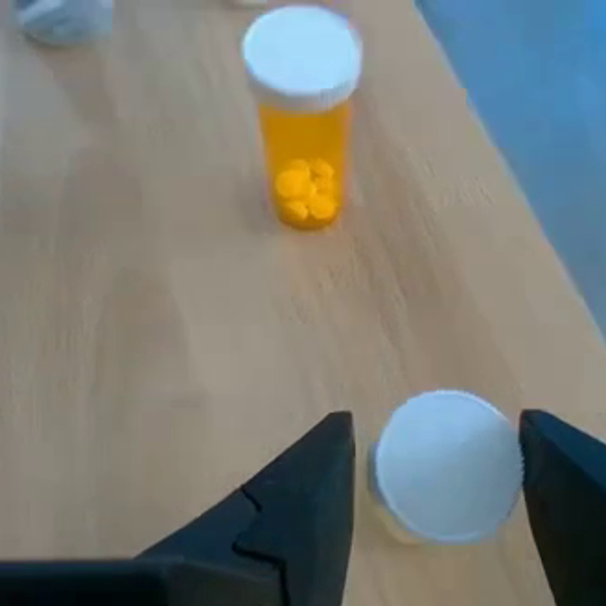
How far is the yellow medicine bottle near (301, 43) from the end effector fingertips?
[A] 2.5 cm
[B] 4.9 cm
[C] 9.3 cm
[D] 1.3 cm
C

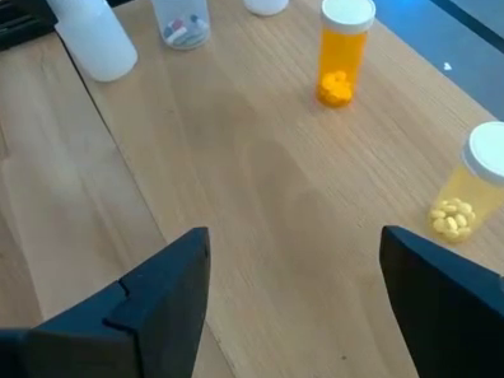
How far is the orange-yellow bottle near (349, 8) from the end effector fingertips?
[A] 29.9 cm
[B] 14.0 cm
B

